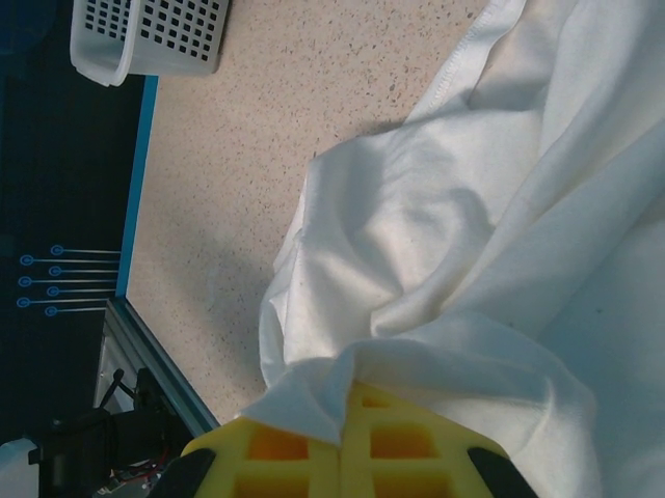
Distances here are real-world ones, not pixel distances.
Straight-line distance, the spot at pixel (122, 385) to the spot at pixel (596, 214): 0.652 metres.
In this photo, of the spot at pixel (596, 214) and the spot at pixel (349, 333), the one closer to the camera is the spot at pixel (596, 214).
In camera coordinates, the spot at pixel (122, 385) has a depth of 0.604 metres.
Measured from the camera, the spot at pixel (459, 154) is 0.199 metres away.
